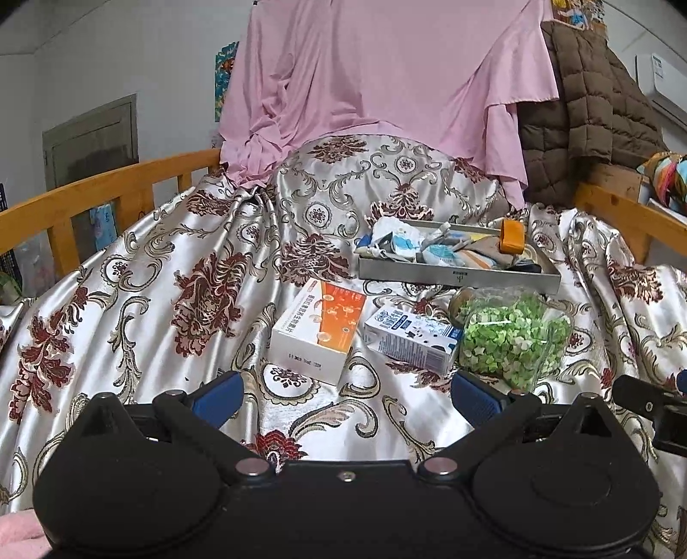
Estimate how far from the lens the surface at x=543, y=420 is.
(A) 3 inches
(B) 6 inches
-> A
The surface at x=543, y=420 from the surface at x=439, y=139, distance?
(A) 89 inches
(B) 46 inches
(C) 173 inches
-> B
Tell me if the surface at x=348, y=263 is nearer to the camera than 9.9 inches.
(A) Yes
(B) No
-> B
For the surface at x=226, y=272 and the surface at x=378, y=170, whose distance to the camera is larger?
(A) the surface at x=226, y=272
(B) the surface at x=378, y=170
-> B
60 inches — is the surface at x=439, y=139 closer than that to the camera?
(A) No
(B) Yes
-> B
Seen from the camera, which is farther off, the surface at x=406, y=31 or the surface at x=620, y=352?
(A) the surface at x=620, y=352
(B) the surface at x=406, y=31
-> B
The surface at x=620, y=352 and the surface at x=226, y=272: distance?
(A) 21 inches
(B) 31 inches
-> A
